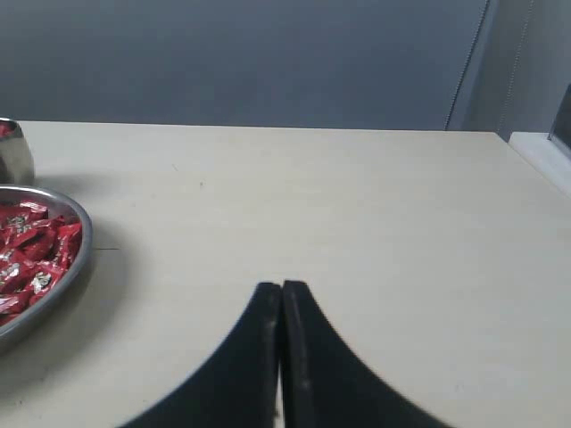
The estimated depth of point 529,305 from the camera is 38.4 cm.
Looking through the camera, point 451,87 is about 92.0 cm away.
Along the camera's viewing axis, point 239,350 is 8.1 cm out.
